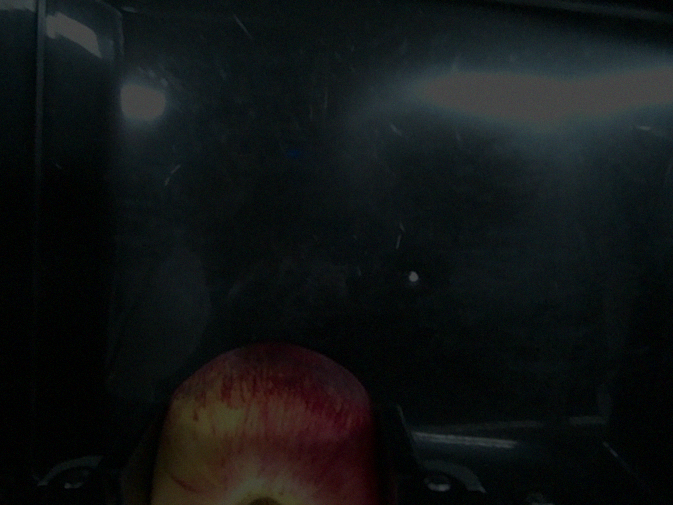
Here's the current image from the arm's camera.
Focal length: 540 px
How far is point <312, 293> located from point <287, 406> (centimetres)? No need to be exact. About 8 cm apart.
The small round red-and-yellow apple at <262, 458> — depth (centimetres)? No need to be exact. Approximately 13 cm.
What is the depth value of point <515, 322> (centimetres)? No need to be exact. Roughly 22 cm.
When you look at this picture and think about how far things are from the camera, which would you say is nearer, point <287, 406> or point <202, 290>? point <287, 406>
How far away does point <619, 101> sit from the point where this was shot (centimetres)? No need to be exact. Close to 20 cm.
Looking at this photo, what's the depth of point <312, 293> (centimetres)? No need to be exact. It's 21 cm away.
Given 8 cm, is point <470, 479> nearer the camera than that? Nope.
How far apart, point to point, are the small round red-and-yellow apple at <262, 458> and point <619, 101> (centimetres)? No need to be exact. Somewhere around 18 cm.
